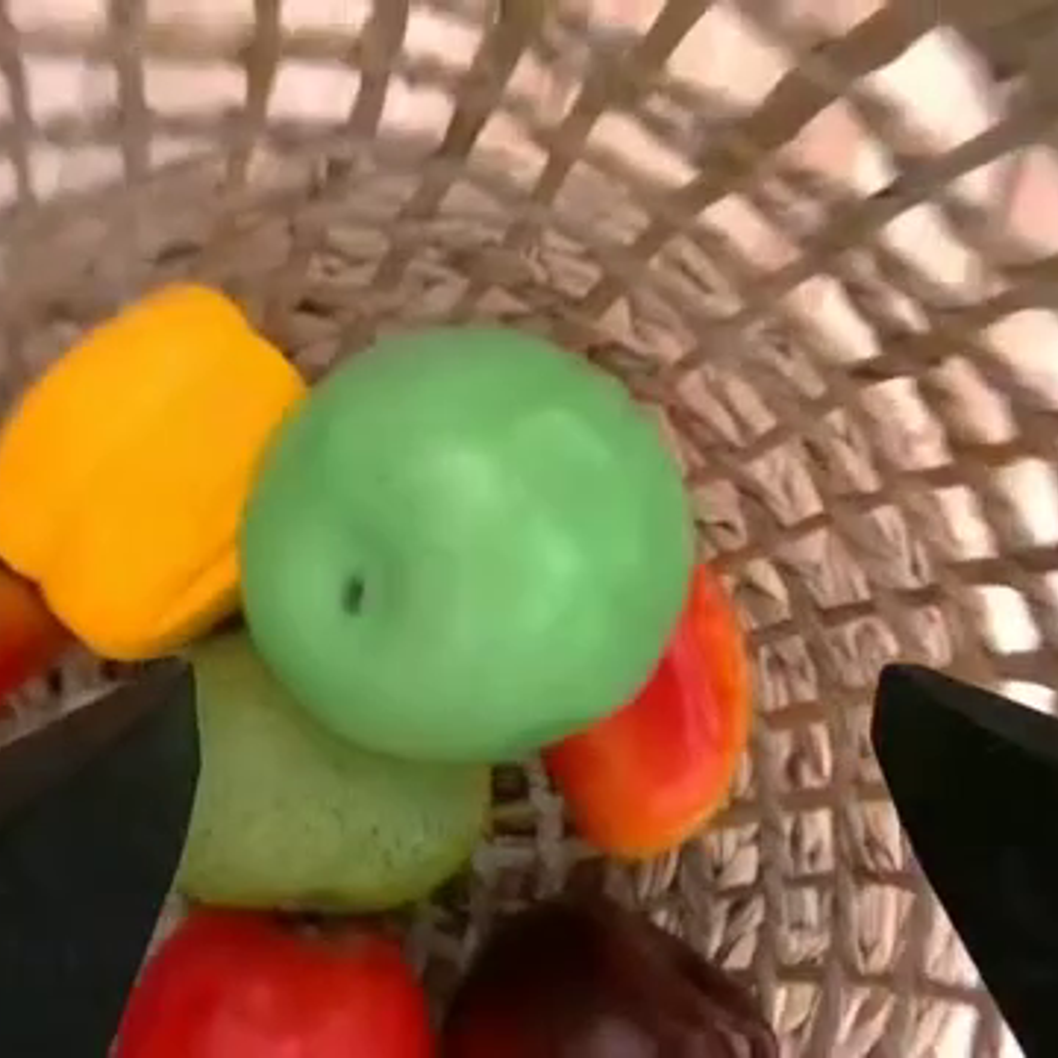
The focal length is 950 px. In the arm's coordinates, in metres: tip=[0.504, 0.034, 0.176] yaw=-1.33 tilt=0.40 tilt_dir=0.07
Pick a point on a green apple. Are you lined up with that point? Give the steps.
Green apple: pixel (465, 539)
Spot straight below the gripper: (501, 651)
Offset right in the image ≈ -0.007 m
Offset up in the image ≈ 0.019 m
Image right, in the arm's axes = (cos(yaw), sin(yaw)) = (cos(-1.33), sin(-1.33)) = (0.238, -0.971)
Image up, in the arm's axes = (-sin(yaw), cos(yaw)) = (0.971, 0.238)
Move = offset right * image right + offset up * image up = -0.007 * (0.238, -0.971) + 0.019 * (0.971, 0.238) = (0.017, 0.011) m
New position = tip + move = (0.504, 0.034) + (0.017, 0.011) = (0.521, 0.045) m
Length of the move = sqrt(0.017^2 + 0.011^2) = 0.02025 m
Lined up (within 0.02 m)? 0.02025 >= 0.02, so no
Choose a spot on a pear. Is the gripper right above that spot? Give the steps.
Pear: pixel (304, 818)
Spot straight below the gripper: (501, 651)
Offset right in the image ≈ -0.036 m
Offset up in the image ≈ -0.039 m
Image right, in the arm's axes = (cos(yaw), sin(yaw)) = (cos(-1.33), sin(-1.33)) = (0.238, -0.971)
Image up, in the arm's axes = (-sin(yaw), cos(yaw)) = (0.971, 0.238)
Move = offset right * image right + offset up * image up = -0.036 * (0.238, -0.971) + (-0.039) * (0.971, 0.238) = (-0.046, 0.026) m
New position = tip + move = (0.504, 0.034) + (-0.046, 0.026) = (0.458, 0.060) m
Length of the move = sqrt((-0.046)^2 + 0.026^2) = 0.053 m
Lined up (within 0.02 m)? 0.053 >= 0.02, so no
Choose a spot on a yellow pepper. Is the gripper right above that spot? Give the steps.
Yellow pepper: pixel (136, 501)
Spot straight below the gripper: (501, 651)
Offset right in the image ≈ -0.071 m
Offset up in the image ≈ 0.027 m
Image right, in the arm's axes = (cos(yaw), sin(yaw)) = (cos(-1.33), sin(-1.33)) = (0.238, -0.971)
Image up, in the arm's axes = (-sin(yaw), cos(yaw)) = (0.971, 0.238)
Move = offset right * image right + offset up * image up = -0.071 * (0.238, -0.971) + 0.027 * (0.971, 0.238) = (0.009, 0.075) m
New position = tip + move = (0.504, 0.034) + (0.009, 0.075) = (0.513, 0.109) m
Length of the move = sqrt(0.009^2 + 0.075^2) = 0.076 m
Lined up (within 0.02 m)? 0.076 >= 0.02, so no
